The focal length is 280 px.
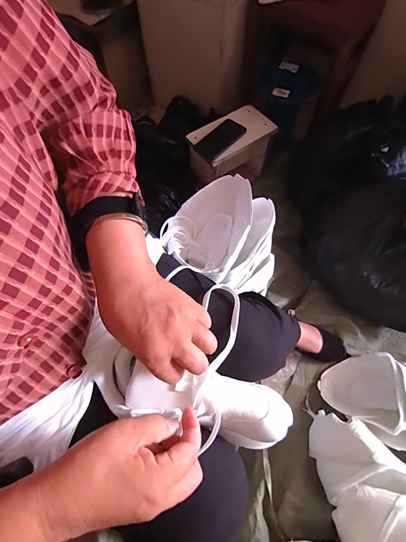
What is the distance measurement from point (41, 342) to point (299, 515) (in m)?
0.708

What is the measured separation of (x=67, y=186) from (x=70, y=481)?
25.9 centimetres

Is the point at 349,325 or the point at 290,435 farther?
the point at 349,325

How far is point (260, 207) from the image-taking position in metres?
0.589

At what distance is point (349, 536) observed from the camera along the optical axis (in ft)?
1.871

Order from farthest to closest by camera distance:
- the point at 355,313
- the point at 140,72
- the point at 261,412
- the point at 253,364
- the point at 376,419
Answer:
the point at 140,72
the point at 355,313
the point at 376,419
the point at 253,364
the point at 261,412

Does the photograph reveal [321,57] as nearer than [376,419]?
No

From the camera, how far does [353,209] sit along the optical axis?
0.826 m

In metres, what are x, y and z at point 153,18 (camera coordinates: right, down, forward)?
(-0.163, -0.834, 0.940)

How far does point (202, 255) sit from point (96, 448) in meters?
0.415

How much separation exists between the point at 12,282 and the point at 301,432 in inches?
29.28

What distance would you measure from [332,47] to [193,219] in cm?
71.1

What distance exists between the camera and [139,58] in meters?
1.040

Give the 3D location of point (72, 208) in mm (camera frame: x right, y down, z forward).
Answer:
(-138, -66, 299)

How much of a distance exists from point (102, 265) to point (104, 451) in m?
0.160

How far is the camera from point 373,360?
74.2cm

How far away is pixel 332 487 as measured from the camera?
2.058ft

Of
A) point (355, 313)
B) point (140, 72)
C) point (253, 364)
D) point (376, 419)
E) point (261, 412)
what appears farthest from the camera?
point (140, 72)

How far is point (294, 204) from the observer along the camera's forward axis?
93.8 centimetres

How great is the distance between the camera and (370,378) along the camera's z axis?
73.2cm

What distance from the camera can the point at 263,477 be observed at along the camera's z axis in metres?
0.624

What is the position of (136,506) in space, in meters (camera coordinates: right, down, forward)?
(-0.050, 0.178, 0.215)

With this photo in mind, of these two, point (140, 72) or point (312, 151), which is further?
point (140, 72)
